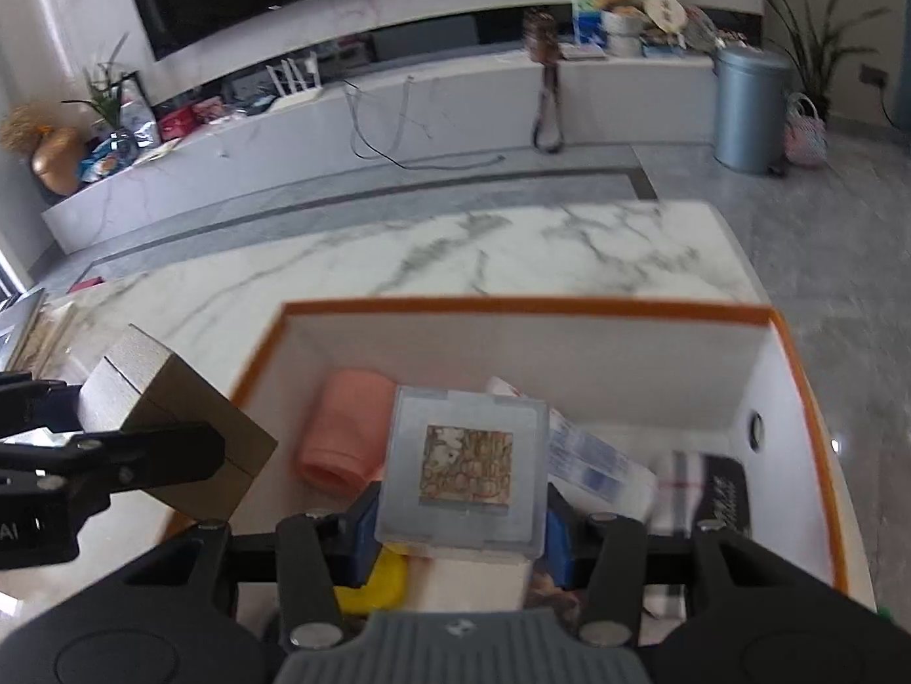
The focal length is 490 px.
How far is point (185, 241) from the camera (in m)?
1.646
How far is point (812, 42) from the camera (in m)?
1.124
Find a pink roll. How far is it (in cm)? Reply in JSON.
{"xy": [340, 455], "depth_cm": 29.0}
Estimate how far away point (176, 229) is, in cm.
175.0
